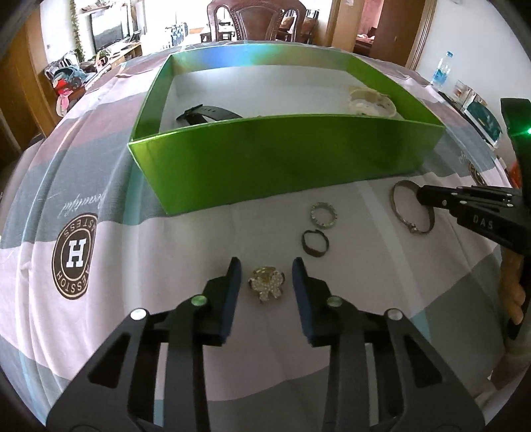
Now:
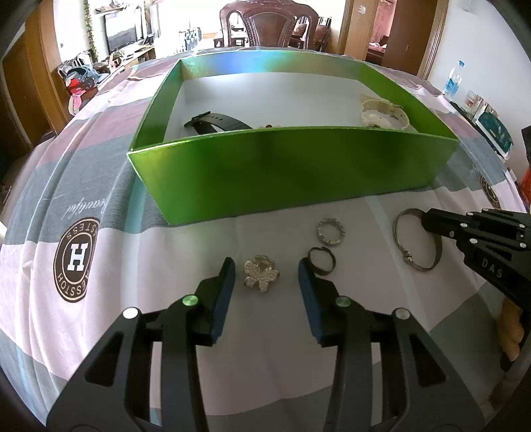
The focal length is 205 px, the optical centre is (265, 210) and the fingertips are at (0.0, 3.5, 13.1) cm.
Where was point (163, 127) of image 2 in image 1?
[157, 120]
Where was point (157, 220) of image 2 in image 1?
[155, 211]
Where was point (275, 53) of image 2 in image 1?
[264, 46]
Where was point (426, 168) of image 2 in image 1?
[413, 154]
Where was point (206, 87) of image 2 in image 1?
[197, 81]
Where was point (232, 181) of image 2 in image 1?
[228, 169]
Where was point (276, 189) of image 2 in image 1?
[270, 175]
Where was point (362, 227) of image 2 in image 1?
[353, 210]
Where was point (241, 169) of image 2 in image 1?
[235, 156]
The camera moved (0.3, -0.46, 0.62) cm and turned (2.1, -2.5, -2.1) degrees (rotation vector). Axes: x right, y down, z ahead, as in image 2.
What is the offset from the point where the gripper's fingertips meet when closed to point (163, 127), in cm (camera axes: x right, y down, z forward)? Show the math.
Same point in image 1: (157, 120)
Lens distortion: too large to triangulate
Depth by eye ≈ 14.2 cm
Right of the camera ≈ -8.4 cm
Down from the camera ≈ -6.8 cm
Offset = (right, down, depth) - fingertips = (-8.4, -6.8, 14.2) - (0.0, 3.5, 13.1) = (-8.4, -10.3, 1.1) cm
If I closed now, would that point be between the fingertips? no
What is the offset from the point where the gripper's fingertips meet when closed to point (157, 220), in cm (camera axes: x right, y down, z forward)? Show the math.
Same point in image 1: (155, 211)
Lens distortion: too large to triangulate
Depth by eye ≈ 14.4 cm
Right of the camera ≈ -8.5 cm
Down from the camera ≈ 0.8 cm
Offset = (right, down, depth) - fingertips = (-8.5, 0.8, 14.4) - (0.0, 3.5, 13.1) = (-8.5, -2.7, 1.3) cm
If I closed now, would that point be between the fingertips? no
